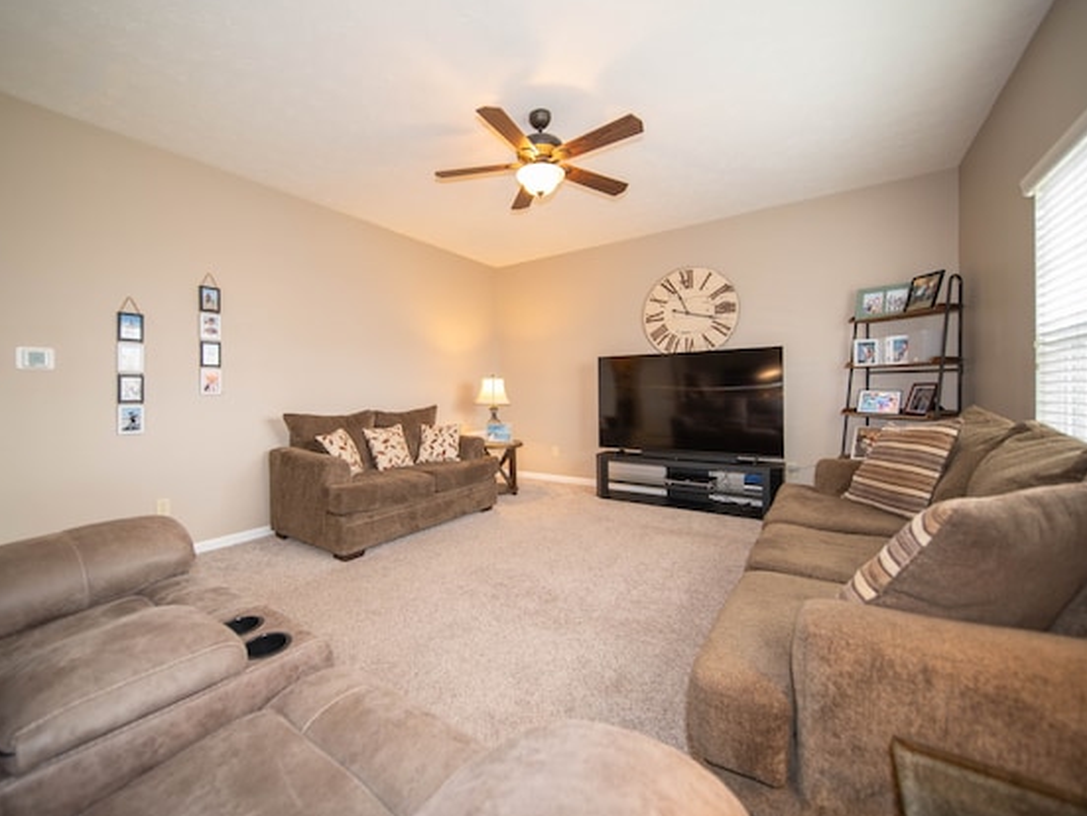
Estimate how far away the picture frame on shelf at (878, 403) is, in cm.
333.6
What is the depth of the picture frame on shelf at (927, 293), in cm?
314.2
